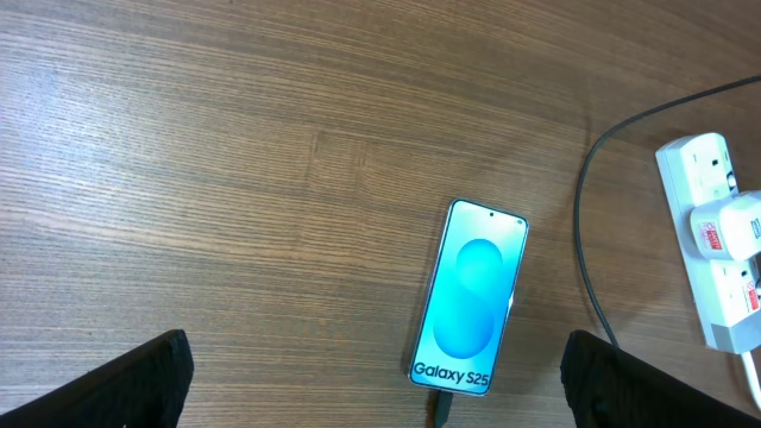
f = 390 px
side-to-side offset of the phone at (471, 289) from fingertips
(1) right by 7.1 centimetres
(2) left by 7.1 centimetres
(1)
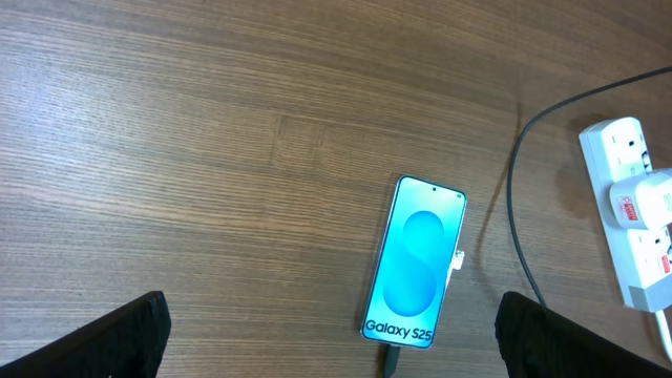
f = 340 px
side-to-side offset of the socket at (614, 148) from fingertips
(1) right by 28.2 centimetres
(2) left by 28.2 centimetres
(1)
